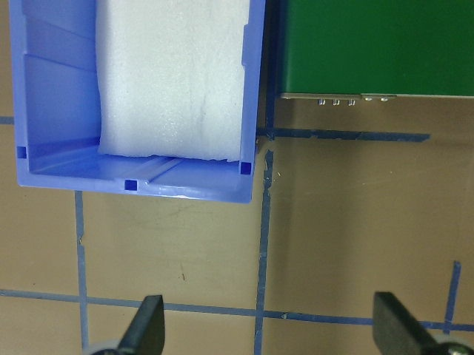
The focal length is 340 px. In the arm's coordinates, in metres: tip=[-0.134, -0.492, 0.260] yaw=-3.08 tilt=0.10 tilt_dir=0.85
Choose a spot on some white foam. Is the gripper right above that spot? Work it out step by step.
White foam: pixel (170, 69)
Going straight down, the gripper lands at: (264, 188)
Offset right in the image ≈ -0.104 m
Offset up in the image ≈ 0.138 m
Image right, in the arm's axes = (cos(yaw), sin(yaw)) = (cos(-3.08), sin(-3.08)) = (-0.998, -0.062)
Image up, in the arm's axes = (-sin(yaw), cos(yaw)) = (0.062, -0.998)
Move = offset right · image right + offset up · image up = -0.104 · (-0.998, -0.062) + 0.138 · (0.062, -0.998) = (0.112, -0.131) m
New position = tip + move = (-0.134, -0.492) + (0.112, -0.131) = (-0.022, -0.623) m
Distance to move = √(0.112² + (-0.131)²) = 0.172 m
Lined up (within 0.02 m)? 0.172 ≥ 0.02, so no
